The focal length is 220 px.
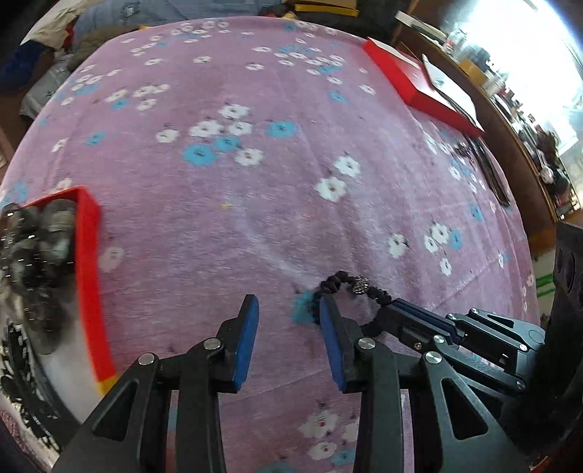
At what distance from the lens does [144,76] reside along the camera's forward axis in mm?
179

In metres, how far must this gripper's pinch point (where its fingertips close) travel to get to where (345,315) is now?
0.043

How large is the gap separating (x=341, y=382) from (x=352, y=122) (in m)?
0.241

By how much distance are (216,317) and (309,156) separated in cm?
14.6

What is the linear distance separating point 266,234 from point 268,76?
207 millimetres

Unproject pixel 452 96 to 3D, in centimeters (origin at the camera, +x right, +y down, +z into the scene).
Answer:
(32.5, -29.5, 28.5)

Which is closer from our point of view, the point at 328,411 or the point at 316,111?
the point at 328,411

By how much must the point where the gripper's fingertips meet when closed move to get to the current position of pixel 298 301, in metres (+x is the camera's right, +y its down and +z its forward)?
(0.006, 0.002, 0.010)

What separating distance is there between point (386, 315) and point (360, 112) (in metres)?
0.227

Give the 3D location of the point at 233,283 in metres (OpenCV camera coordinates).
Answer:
(-0.035, 0.025, 0.134)

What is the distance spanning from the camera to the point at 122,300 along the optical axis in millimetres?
112

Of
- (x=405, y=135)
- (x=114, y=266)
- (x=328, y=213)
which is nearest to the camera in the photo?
(x=114, y=266)

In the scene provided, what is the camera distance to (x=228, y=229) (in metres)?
0.145

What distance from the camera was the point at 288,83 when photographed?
21.7 cm

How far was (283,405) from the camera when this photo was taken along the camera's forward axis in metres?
0.115

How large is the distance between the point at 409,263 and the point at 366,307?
59mm

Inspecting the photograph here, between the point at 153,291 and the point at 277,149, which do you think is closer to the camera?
the point at 153,291

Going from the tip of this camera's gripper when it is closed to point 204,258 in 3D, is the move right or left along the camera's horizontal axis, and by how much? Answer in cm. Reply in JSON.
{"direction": "left", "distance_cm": 5.4}

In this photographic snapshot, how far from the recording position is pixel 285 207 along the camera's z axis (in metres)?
0.160

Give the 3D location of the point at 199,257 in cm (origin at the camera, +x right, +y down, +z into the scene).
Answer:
(-5.7, 0.9, 13.4)

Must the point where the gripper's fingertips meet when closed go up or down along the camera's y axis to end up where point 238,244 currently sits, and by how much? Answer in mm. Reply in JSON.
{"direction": "up", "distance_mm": 34}

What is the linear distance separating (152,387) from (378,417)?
68 mm

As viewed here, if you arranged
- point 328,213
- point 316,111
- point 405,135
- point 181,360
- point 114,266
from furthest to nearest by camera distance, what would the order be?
point 405,135
point 316,111
point 328,213
point 114,266
point 181,360

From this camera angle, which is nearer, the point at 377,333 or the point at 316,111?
the point at 377,333

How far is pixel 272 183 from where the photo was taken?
0.164 m

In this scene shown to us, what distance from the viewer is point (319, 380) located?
125 millimetres

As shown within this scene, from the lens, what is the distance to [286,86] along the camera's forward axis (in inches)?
8.43
